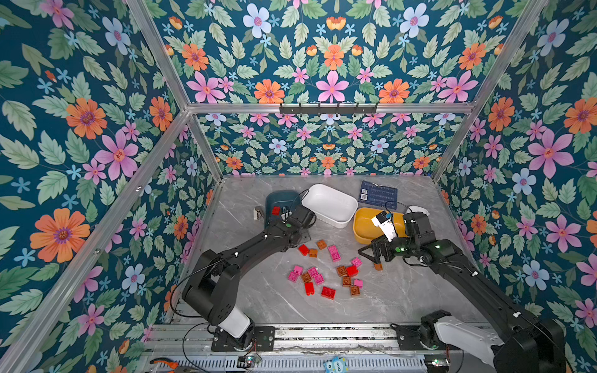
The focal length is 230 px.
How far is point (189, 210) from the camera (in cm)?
100.9
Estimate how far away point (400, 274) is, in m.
0.895
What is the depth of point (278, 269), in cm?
90.7
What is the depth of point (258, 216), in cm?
104.3
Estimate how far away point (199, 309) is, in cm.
44.6
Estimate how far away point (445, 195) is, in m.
1.194
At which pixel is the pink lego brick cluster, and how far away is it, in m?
(318, 278), 0.866 m
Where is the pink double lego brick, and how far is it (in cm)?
(335, 255), 93.1 cm
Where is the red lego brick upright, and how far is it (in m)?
(309, 289), 0.847 m
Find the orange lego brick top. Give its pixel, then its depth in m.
(322, 245), 0.956 m
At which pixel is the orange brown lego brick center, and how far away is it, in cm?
(342, 270), 89.1 cm
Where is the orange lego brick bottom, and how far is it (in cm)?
(355, 290), 83.9 cm
